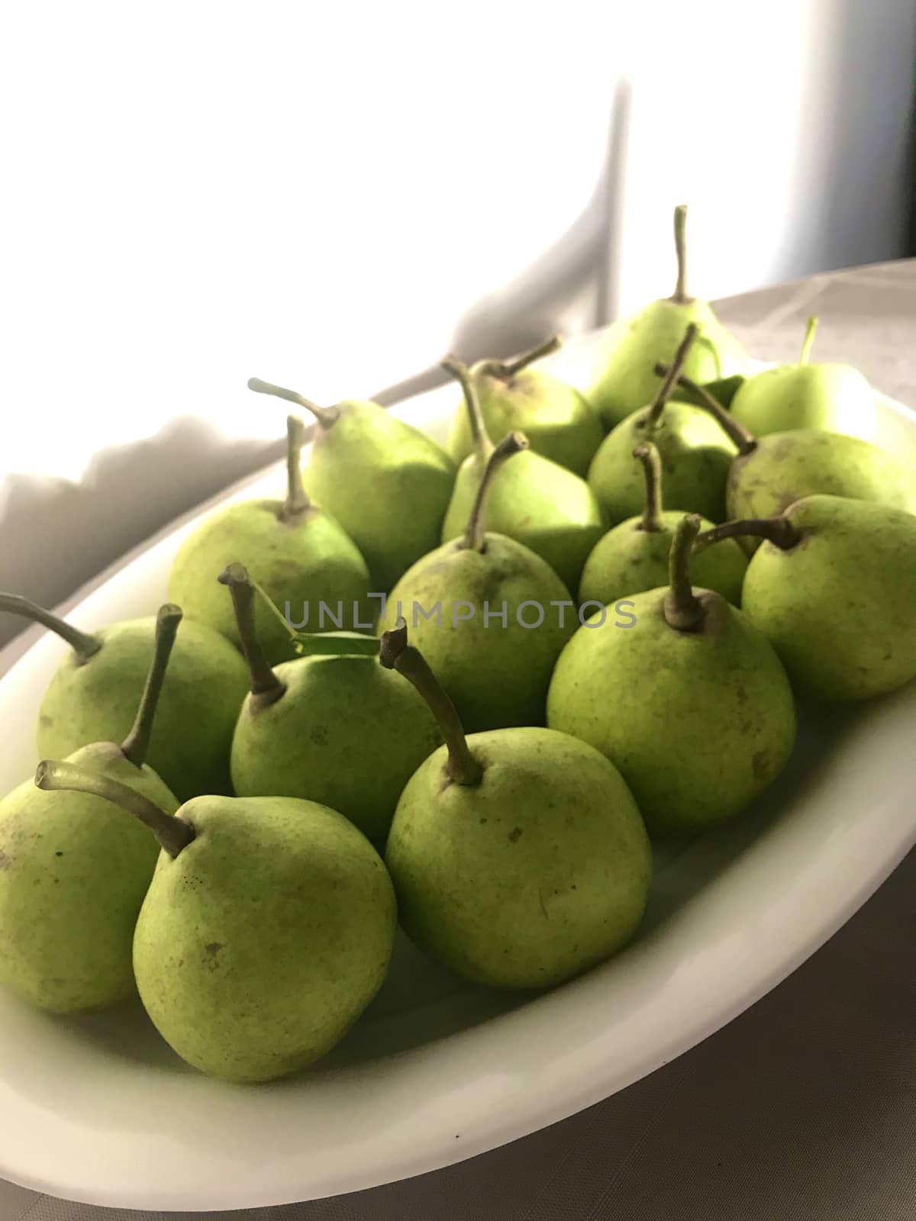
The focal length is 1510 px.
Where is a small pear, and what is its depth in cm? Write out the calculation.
Position in the image: (513, 848)
Edges: (386, 633), (586, 970)
Apparent size = √((586 − 386)² + (970 − 633)²) = 392 px
True size ≈ 7.5 cm
Depth = focal length × true size ÷ apparent size = 1510 × 7.5 ÷ 392 = 28.9 cm
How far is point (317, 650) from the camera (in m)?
0.314
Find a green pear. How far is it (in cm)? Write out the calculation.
Position in the image: (253, 927)
Edges: (70, 763), (333, 1044)
Apparent size = √((333 − 70)² + (1044 − 763)²) = 385 px
True size ≈ 7.0 cm
Depth = focal length × true size ÷ apparent size = 1510 × 7.0 ÷ 385 = 27.5 cm
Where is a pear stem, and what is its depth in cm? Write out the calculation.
Position in the image: (435, 701)
Edges: (390, 629), (478, 783)
Apparent size = √((478 − 390)² + (783 − 629)²) = 177 px
True size ≈ 3.3 cm
Depth = focal length × true size ÷ apparent size = 1510 × 3.3 ÷ 177 = 28.2 cm
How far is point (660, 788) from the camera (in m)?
0.311
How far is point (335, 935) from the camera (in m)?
0.275
